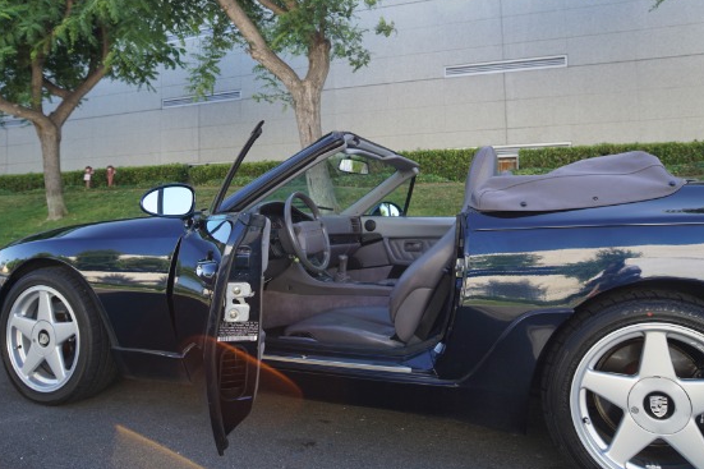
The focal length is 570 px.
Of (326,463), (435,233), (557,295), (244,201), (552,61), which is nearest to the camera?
(557,295)

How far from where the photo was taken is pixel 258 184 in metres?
3.05

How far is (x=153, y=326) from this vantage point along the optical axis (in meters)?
2.86

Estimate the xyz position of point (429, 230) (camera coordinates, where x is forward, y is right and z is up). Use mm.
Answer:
(4492, 608, 30)

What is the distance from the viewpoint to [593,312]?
215cm

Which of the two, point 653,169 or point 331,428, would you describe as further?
point 331,428

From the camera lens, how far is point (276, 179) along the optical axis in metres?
3.01

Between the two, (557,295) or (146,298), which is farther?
(146,298)

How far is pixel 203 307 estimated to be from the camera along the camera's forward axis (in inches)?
106

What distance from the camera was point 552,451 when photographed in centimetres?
264

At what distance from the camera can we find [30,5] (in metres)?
10.6

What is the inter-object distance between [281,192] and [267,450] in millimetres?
1346

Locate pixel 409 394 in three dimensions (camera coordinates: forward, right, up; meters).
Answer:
(2.43, 0.24, -0.68)

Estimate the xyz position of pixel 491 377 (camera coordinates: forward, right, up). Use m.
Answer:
(2.26, 0.55, -0.56)

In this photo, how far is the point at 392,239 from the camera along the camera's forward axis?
14.8 ft

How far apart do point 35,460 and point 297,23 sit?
8406mm

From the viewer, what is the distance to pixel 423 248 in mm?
4452

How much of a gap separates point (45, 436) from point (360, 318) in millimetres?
1685

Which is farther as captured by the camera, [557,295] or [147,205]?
[147,205]

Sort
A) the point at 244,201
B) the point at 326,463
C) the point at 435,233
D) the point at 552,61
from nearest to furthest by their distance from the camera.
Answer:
1. the point at 326,463
2. the point at 244,201
3. the point at 435,233
4. the point at 552,61

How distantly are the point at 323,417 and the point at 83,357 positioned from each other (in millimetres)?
1301

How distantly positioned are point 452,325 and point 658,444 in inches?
35.0

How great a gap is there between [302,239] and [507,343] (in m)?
1.46
